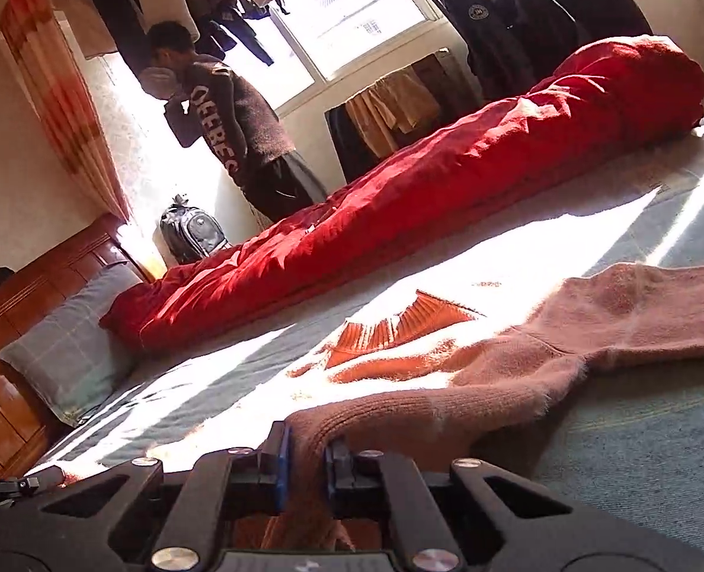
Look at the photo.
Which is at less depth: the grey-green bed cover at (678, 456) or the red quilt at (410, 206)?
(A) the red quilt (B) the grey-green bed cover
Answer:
B
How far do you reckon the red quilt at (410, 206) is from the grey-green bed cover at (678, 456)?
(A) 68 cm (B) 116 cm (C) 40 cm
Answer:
A
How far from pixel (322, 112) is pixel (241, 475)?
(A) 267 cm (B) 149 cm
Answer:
A
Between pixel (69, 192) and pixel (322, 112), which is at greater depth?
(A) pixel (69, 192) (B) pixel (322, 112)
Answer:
B
